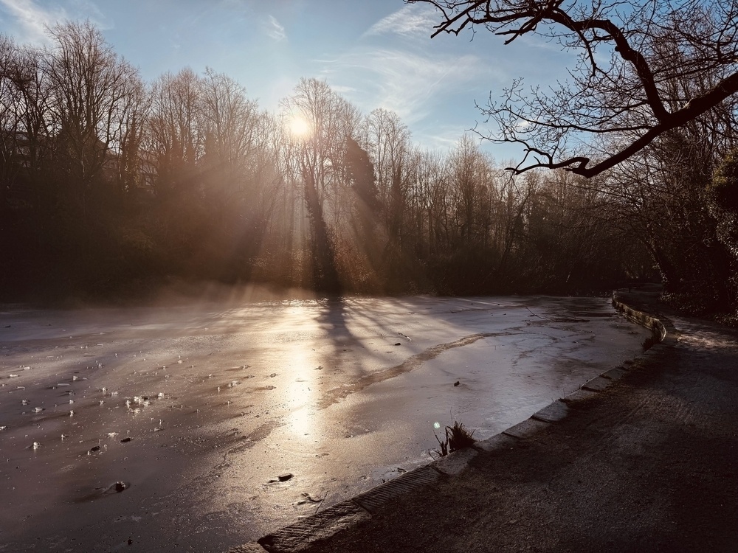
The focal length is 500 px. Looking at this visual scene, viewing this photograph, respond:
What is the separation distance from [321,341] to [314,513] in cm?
823

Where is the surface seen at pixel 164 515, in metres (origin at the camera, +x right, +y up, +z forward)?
(-1.37, -1.61, 3.33)

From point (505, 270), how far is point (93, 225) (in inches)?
868

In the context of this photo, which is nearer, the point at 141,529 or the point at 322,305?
the point at 141,529

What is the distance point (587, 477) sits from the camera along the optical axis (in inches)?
127

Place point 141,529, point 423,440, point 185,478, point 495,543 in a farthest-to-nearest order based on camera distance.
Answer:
point 423,440 → point 185,478 → point 141,529 → point 495,543

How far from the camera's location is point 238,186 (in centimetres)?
3050

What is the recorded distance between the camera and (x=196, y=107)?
3102 centimetres

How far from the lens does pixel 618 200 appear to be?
39.8ft

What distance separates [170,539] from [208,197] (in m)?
27.6

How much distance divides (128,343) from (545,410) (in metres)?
9.03

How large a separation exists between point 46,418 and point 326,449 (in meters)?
3.36

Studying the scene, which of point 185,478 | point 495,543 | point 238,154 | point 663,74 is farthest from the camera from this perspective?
point 238,154

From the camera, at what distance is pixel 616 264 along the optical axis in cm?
2594

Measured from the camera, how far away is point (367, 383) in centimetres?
719

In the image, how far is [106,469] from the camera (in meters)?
4.15

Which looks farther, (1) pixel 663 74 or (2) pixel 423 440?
(1) pixel 663 74

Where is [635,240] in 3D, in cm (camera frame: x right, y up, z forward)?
(815, 110, 1522)

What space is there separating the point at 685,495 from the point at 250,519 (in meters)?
2.70

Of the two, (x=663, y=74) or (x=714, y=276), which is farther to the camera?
(x=714, y=276)

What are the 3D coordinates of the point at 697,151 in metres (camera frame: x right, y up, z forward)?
(5.58, 2.13, 8.45)

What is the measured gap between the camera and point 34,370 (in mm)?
7980

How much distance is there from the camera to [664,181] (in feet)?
35.4
